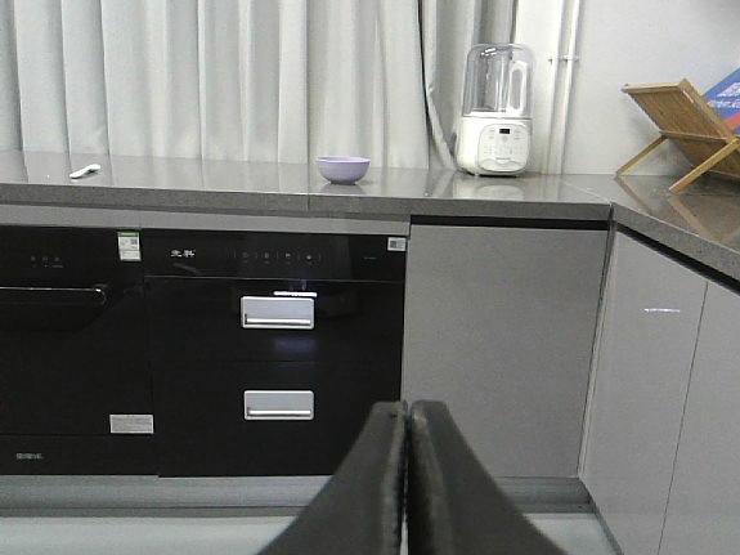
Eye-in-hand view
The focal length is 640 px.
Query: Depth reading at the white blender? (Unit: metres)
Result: 1.80
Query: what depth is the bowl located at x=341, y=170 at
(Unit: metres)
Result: 1.53
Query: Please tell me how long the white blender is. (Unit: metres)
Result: 0.36
